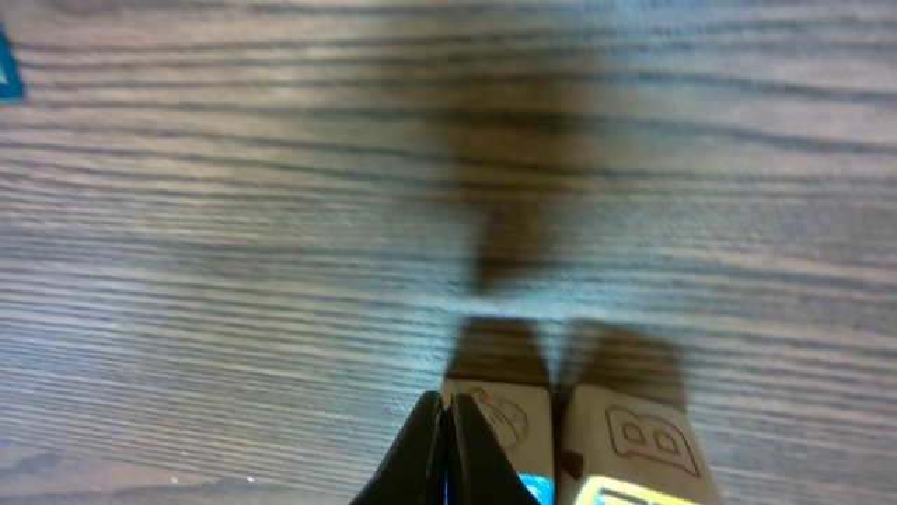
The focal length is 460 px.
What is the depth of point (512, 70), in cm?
9.6
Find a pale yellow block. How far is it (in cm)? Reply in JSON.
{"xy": [631, 441], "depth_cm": 10.2}
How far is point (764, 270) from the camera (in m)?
0.101
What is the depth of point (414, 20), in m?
0.095
